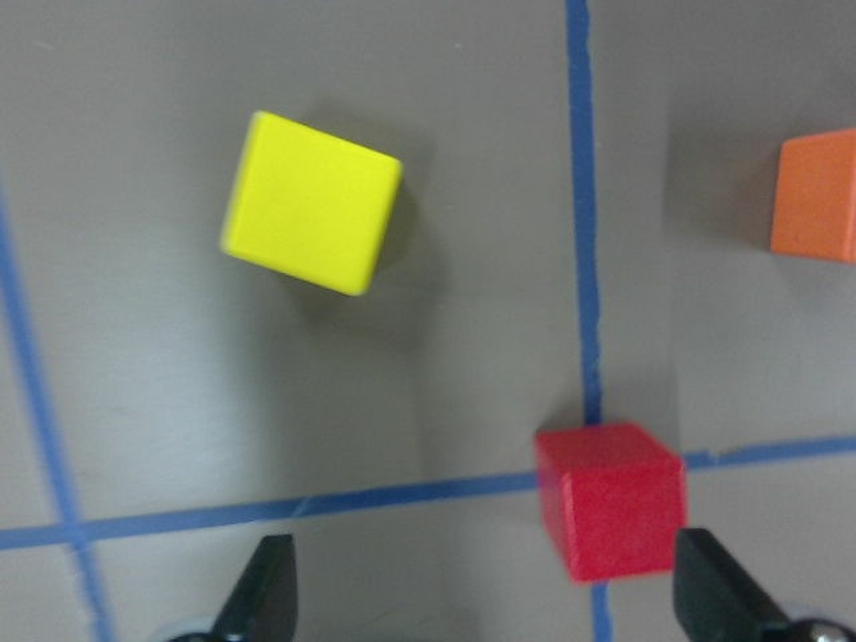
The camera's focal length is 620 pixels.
> Report the depth value at the yellow cube. Reply in plain English.
It's 19.0 centimetres away.
> Report the depth value at the red block. Reply in plain English.
It's 21.6 centimetres away.
> Up or down in my own frame, to aim at the yellow cube? Reply in plain English.
It has to go up to point at the yellow cube.
> The red block, left of the hand or right of it? Reply in plain English.
Going by the photo, right.
> The yellow cube left of the gripper? True or false?
true
